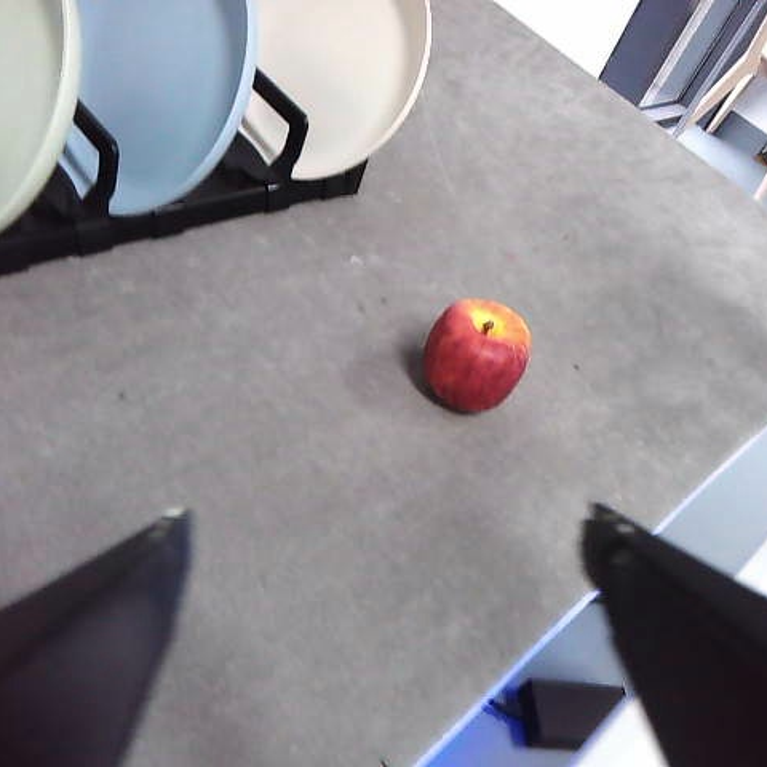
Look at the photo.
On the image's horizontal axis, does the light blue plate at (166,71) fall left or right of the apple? Left.
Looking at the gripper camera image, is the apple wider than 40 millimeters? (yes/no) Yes.
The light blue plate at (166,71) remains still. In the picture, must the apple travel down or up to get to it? Up.
